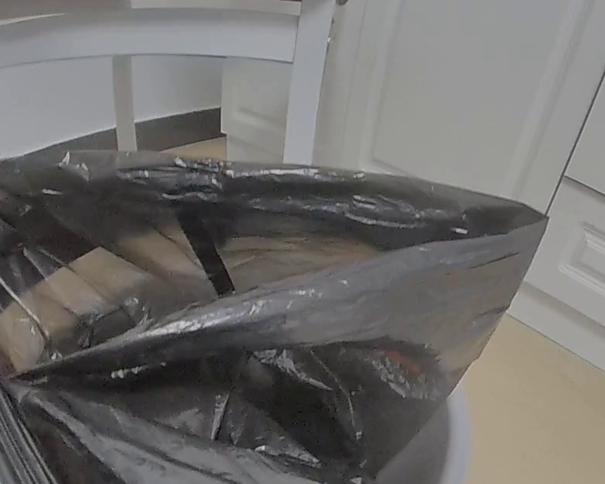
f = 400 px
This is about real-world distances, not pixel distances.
### Please compute the straight-line distance between the spot at (x=395, y=146) and the spot at (x=601, y=312).
44.0 centimetres

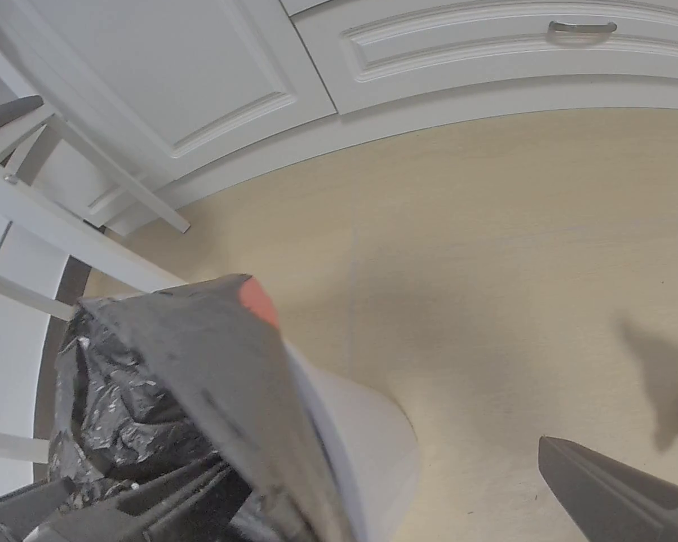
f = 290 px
### Please compute the straight-line distance between the spot at (x=256, y=187) and the spot at (x=652, y=344).
72.7 centimetres

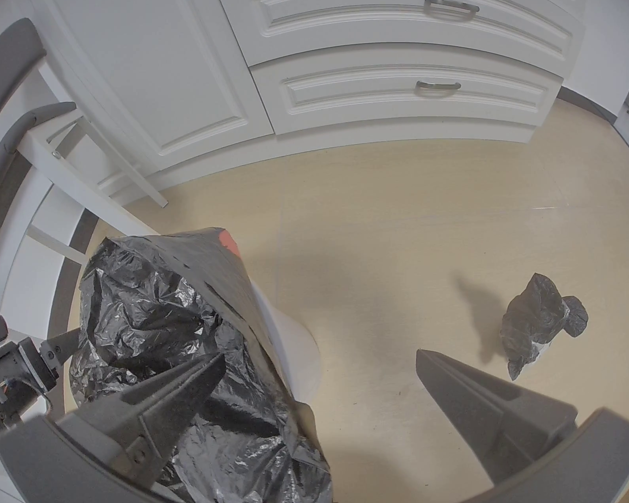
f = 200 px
### Please compute the straight-line distance between the spot at (x=278, y=145) and the spot at (x=248, y=185).
13.5 centimetres

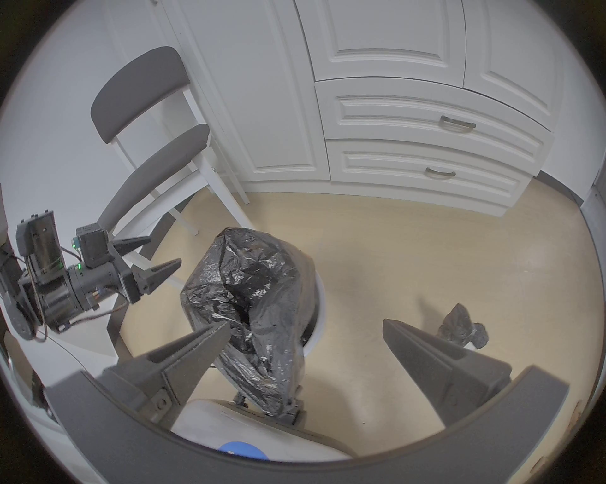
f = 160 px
### Please compute the straight-line distance between the spot at (x=269, y=274) and the spot at (x=263, y=373).
18.6 centimetres

